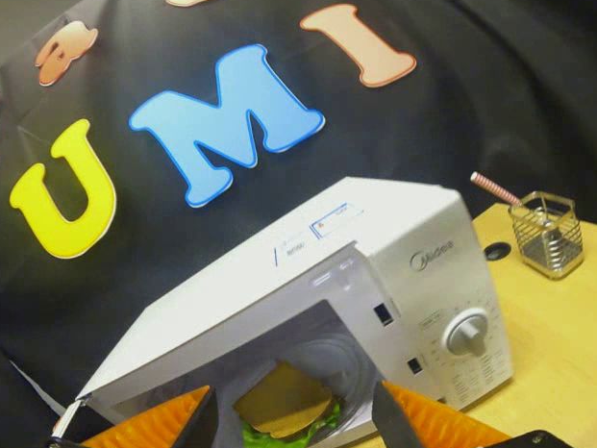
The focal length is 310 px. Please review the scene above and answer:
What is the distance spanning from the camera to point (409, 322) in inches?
7.34

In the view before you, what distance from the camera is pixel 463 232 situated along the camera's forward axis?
0.575 ft

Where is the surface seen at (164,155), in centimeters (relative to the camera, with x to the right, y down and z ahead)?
(-27.2, -17.1, 59.8)

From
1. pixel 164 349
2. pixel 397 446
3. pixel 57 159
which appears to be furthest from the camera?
pixel 57 159

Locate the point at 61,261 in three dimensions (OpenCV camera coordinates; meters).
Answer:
(-0.570, 0.077, 0.596)

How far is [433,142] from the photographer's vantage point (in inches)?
24.14

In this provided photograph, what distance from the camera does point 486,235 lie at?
0.510 metres

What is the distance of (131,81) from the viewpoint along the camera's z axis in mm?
582

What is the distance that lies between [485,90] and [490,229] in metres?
0.379

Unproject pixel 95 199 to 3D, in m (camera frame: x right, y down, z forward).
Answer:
(-0.446, -0.079, 0.596)

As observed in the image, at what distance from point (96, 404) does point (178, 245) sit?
449mm

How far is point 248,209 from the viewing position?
61.8cm

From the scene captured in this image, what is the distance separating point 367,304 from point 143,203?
567 mm

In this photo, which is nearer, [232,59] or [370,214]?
[370,214]

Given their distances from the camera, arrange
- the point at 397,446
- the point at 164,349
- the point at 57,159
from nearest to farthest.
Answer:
the point at 397,446
the point at 164,349
the point at 57,159

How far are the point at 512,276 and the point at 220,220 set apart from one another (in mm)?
532

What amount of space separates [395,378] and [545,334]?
0.708 ft

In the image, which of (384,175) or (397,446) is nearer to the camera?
(397,446)

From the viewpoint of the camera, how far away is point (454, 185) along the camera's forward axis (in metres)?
0.623

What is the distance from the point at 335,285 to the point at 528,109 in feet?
2.433

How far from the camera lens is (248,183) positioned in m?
0.613

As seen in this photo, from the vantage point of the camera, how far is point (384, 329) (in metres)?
0.187

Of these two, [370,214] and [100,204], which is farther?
[100,204]
